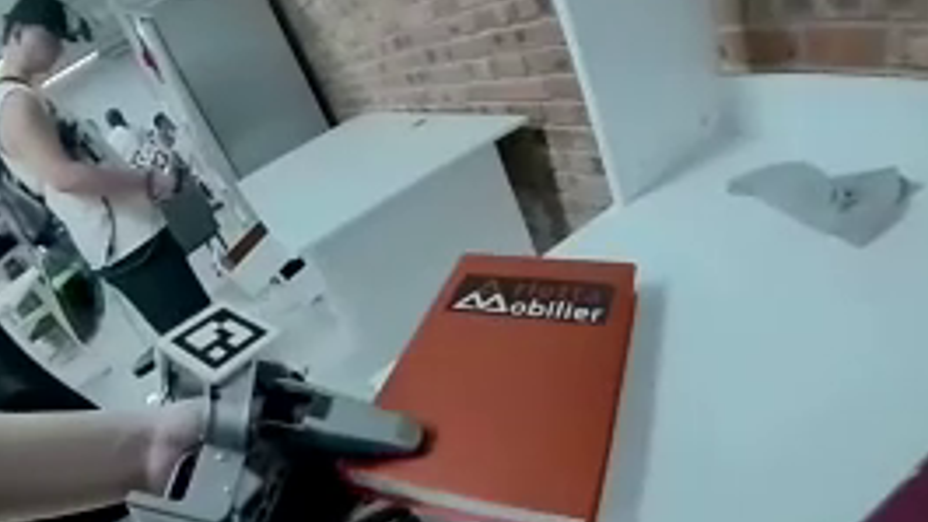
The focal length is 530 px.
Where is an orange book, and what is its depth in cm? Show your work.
Location: (520, 390)
Opposite edges: (397, 362), (617, 406)
Size in pixels = sqrt((617 - 397)^2 + (406 - 362)^2) = 224 px
Actual size: about 16.9 cm
Distance from the camera = focal length * actual size / size in pixels = 530 * 16.9 / 224 = 40.0 cm
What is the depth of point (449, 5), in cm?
121.0
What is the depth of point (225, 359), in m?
0.327
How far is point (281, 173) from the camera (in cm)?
174.6
